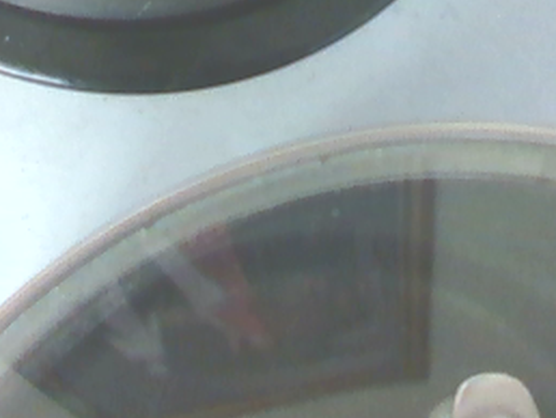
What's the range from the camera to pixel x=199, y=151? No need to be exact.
30 centimeters
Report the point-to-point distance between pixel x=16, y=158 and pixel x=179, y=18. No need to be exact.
5 centimeters
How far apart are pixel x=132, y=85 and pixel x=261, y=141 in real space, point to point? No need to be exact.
3 centimeters
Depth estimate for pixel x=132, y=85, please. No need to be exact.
30 centimeters
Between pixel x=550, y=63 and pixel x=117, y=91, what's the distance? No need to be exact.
11 centimeters
